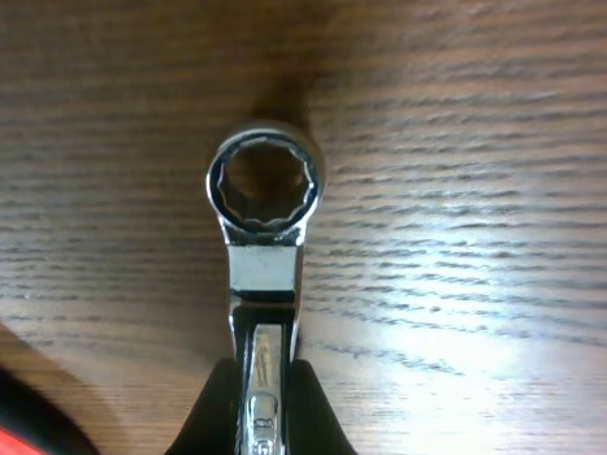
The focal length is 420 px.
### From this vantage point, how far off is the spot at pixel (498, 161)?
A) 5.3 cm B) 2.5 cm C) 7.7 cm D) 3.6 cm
C

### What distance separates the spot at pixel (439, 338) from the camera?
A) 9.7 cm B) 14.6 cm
A

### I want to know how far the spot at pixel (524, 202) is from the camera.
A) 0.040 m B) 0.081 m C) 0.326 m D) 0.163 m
B

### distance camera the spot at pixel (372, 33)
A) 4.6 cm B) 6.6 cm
B

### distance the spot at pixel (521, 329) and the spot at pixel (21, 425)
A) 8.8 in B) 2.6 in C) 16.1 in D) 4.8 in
D

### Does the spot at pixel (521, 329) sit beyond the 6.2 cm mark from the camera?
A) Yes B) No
A

